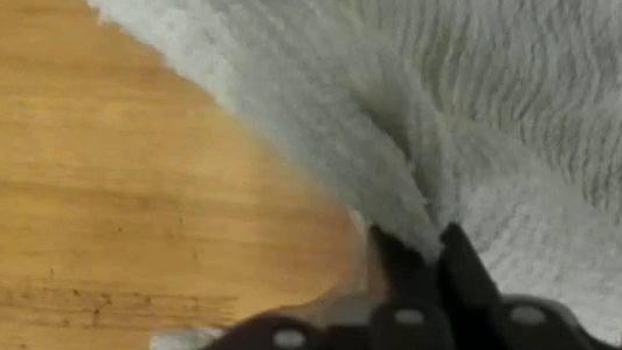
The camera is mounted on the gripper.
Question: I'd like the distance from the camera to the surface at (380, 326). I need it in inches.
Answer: 5.0 in.

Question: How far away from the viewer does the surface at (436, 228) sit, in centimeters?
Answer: 16.3 cm.

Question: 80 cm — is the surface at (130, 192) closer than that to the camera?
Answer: Yes.

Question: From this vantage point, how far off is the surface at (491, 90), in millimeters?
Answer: 262 mm.

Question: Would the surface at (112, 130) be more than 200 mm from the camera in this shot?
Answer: Yes.

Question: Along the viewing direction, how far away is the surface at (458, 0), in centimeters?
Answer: 25.5 cm.

